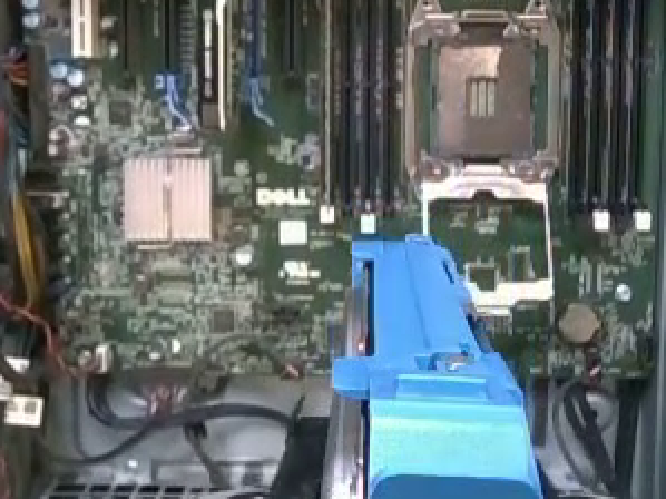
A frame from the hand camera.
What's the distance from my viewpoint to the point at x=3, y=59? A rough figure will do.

about 0.40 metres

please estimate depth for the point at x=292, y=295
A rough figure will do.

about 0.46 metres

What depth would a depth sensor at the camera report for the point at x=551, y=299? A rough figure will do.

about 0.46 metres

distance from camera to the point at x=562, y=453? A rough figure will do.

about 0.49 metres

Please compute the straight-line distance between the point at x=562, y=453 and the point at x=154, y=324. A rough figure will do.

about 0.23 metres

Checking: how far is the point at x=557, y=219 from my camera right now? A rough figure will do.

about 0.45 metres

